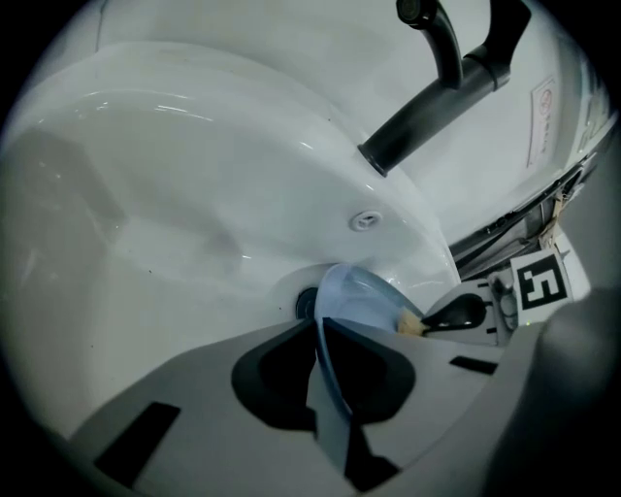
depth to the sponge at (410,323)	17 cm
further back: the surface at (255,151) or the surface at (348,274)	the surface at (348,274)
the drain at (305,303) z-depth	15 cm
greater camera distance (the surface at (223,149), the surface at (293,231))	the surface at (293,231)
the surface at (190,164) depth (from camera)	7 cm
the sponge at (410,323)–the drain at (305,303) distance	16 cm
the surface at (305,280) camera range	16 cm
